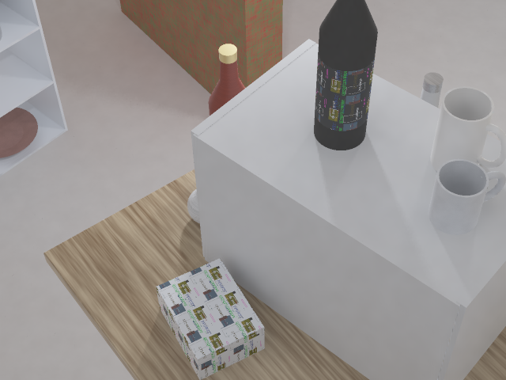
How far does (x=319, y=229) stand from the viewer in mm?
1167

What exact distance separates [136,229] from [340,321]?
0.441 m

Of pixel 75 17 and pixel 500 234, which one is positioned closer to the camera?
pixel 500 234

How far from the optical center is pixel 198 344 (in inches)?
51.21

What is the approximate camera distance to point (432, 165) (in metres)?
1.206

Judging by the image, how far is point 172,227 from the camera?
153.5 centimetres

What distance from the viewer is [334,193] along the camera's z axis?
1174mm

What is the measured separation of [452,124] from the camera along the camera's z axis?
3.677 feet

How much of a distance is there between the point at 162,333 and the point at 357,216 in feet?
1.401

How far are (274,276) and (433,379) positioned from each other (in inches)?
11.56

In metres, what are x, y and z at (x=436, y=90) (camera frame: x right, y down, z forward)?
(0.287, -0.156, 1.337)

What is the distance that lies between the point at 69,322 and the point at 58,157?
26.67 inches

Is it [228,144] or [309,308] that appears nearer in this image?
[228,144]

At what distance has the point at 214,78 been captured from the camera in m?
3.035

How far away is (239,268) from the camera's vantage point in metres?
1.412

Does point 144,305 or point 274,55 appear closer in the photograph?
point 144,305

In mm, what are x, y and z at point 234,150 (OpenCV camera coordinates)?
(-27, -56, 1230)
